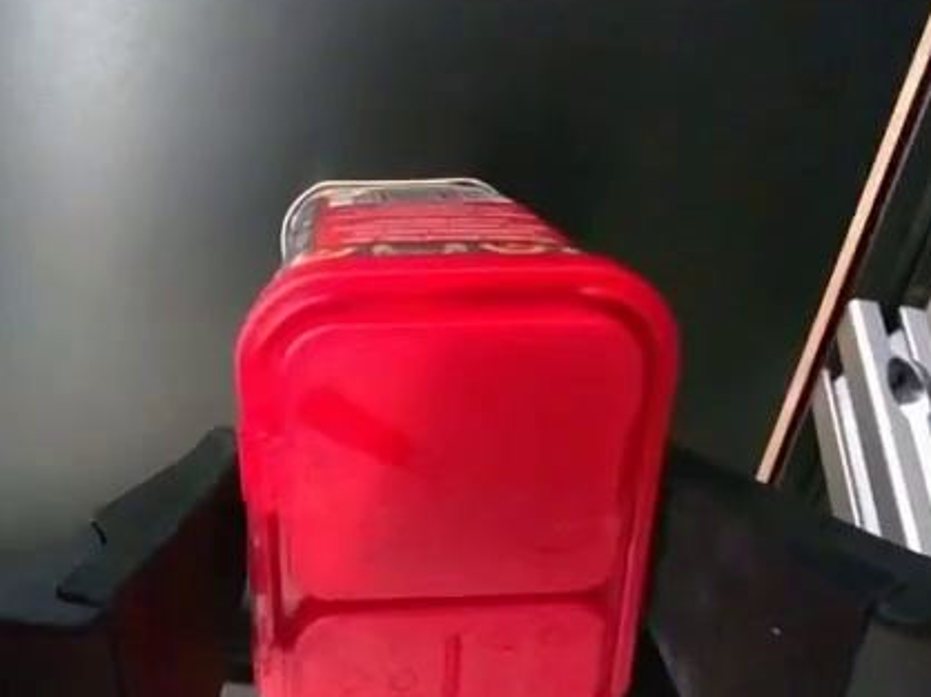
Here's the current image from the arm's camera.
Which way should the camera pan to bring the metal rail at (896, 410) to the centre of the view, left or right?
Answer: right
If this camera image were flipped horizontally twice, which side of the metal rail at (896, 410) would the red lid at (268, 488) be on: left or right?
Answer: left
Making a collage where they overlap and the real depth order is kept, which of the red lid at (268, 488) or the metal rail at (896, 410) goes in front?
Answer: the red lid
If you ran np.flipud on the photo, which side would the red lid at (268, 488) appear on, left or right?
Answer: left
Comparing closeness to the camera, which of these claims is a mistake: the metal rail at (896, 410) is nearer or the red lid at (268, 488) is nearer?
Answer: the metal rail is nearer
